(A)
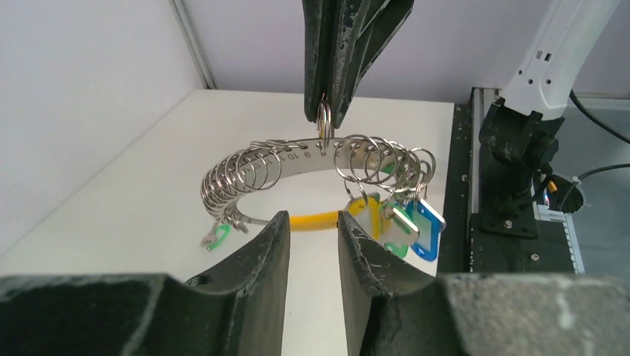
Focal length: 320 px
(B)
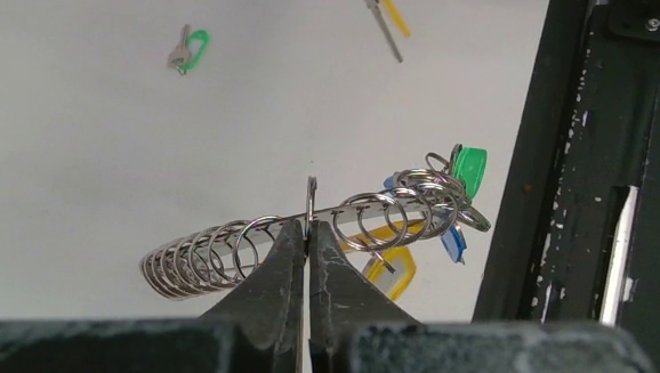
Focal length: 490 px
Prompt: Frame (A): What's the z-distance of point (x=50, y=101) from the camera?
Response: 58.5 centimeters.

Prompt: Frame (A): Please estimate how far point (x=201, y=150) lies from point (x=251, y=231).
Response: 27.8 centimeters.

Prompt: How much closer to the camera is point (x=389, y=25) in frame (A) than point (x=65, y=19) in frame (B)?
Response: 38.9 centimeters.

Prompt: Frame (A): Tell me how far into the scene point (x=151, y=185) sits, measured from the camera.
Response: 63.3 centimeters.

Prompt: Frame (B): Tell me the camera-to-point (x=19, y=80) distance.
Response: 53.0 centimeters.

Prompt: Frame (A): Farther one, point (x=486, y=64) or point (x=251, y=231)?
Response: Point (x=486, y=64).

